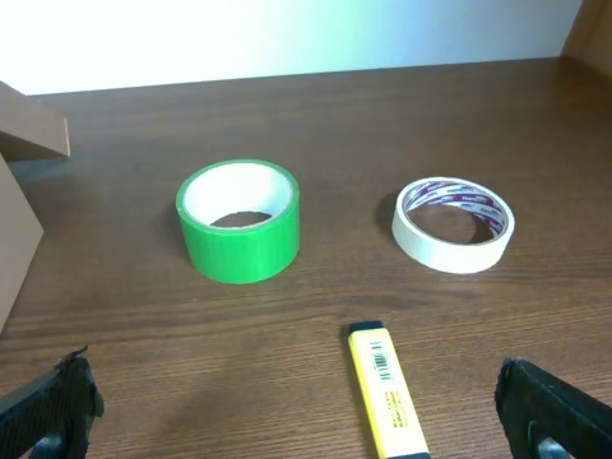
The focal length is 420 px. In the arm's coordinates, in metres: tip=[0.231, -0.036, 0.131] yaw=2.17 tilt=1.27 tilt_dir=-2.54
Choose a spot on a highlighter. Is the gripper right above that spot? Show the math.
Highlighter: at (386, 397)
Where the gripper would land: below the picture
Offset right in the picture ≈ 0.046 m
Offset up in the picture ≈ 0.060 m
Picture right, in the arm's axes = (cos(yaw), sin(yaw)) = (cos(2.17), sin(2.17)) = (-0.564, 0.826)
Picture up, in the arm's axes = (-sin(yaw), cos(yaw)) = (-0.826, -0.564)
Move = offset right × picture right + offset up × picture up = 0.046 × (-0.564, 0.826) + 0.060 × (-0.826, -0.564) = (-0.076, 0.004) m
Goal = tip + move = (0.231, -0.036) + (-0.076, 0.004) = (0.155, -0.032) m
Length of the move = √((-0.076)² + 0.004²) = 0.076 m
Lined up (within 0.02 m)? 0.076 ≥ 0.02, so no
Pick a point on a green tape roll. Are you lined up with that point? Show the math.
Green tape roll: at (240, 255)
Where the gripper would land: below the picture
Offset right in the picture ≈ -0.043 m
Offset up in the picture ≈ 0.152 m
Picture right, in the arm's axes = (cos(yaw), sin(yaw)) = (cos(2.17), sin(2.17)) = (-0.564, 0.826)
Picture up, in the arm's axes = (-sin(yaw), cos(yaw)) = (-0.826, -0.564)
Move = offset right × picture right + offset up × picture up = -0.043 × (-0.564, 0.826) + 0.152 × (-0.826, -0.564) = (-0.101, -0.121) m
Goal = tip + move = (0.231, -0.036) + (-0.101, -0.121) = (0.130, -0.157) m
Length of the move = √((-0.101)² + (-0.121)²) = 0.158 m
Lined up (within 0.02 m)? 0.158 ≥ 0.02, so no
